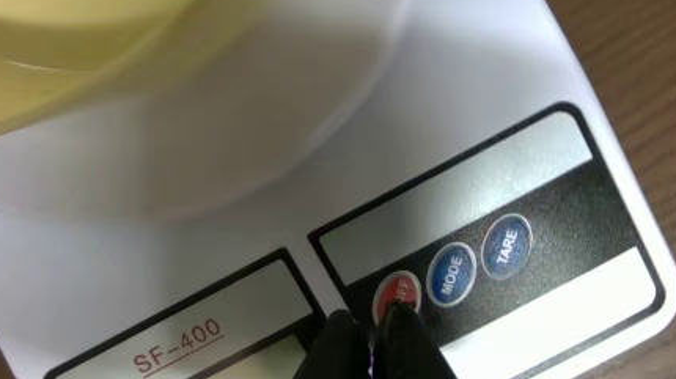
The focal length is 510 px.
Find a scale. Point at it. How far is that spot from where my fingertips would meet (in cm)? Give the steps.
Where the fingertips would meet: at (366, 340), depth ≈ 9.5 cm
Scale: at (442, 197), depth ≈ 11.7 cm
Ahead = object depth - fingertip depth = 11.7 - 9.5 = 2.2 cm
Right of the fingertips ≈ 1.7 cm
Down from the fingertips ≈ -2.5 cm
Total distance = √(ahead² + right² + down²) = √(2.2² + 1.7² + (-2.5)²) = 3.7 cm
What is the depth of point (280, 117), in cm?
10.6
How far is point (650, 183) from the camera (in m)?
0.135
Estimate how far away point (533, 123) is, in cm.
11.5
